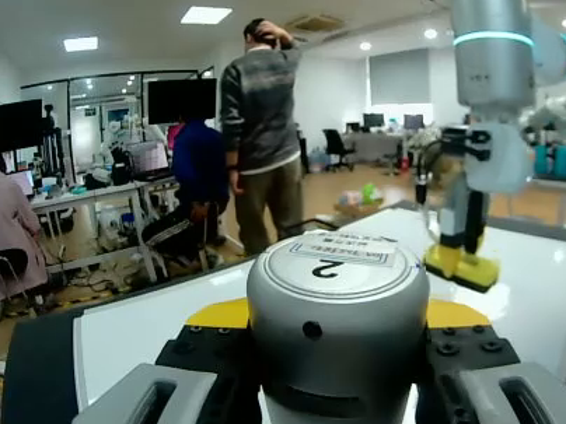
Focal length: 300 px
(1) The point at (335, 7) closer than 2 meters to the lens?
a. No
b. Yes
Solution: a
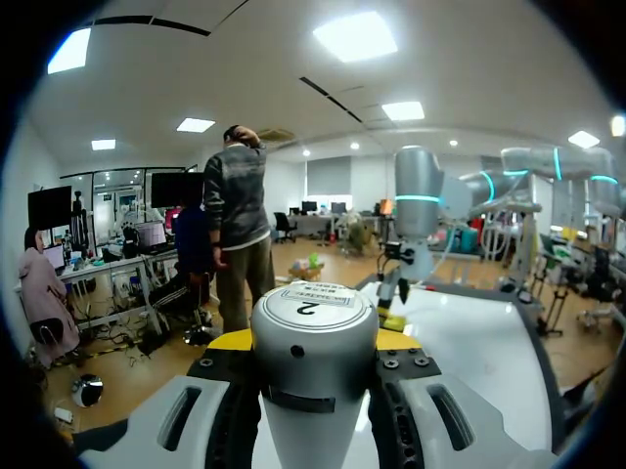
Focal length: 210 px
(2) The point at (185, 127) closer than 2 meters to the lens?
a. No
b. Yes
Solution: a
